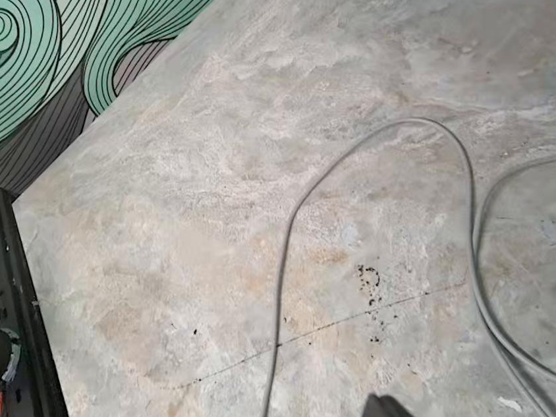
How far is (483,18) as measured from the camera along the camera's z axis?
18.04 inches

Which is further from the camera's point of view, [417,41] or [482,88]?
[417,41]

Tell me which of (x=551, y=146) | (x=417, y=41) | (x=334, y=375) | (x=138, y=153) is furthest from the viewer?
(x=138, y=153)

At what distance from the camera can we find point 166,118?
579 millimetres

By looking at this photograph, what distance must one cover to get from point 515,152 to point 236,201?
0.767 ft

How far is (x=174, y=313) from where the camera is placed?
1.402ft

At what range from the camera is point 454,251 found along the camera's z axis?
0.365m

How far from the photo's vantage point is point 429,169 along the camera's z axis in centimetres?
40.4

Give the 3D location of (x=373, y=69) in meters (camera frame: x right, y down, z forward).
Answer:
(0.092, -0.135, 0.479)

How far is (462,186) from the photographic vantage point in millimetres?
386

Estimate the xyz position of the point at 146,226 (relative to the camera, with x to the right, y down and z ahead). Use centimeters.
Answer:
(-15.2, 1.9, 49.6)

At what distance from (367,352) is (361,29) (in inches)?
12.91

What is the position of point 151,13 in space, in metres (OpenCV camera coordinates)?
(-0.205, -0.300, 0.682)

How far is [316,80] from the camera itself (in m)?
0.504

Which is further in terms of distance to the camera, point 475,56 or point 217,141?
point 217,141

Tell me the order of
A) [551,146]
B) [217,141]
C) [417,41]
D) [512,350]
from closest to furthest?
[512,350], [551,146], [417,41], [217,141]

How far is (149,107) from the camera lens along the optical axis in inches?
23.95

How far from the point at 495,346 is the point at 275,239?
17.5 cm

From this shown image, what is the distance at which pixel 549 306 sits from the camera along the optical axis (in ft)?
1.081

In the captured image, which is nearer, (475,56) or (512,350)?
(512,350)

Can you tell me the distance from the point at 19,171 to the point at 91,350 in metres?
0.389

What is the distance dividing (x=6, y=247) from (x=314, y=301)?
45.4 centimetres

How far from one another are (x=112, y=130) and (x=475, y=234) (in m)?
0.472
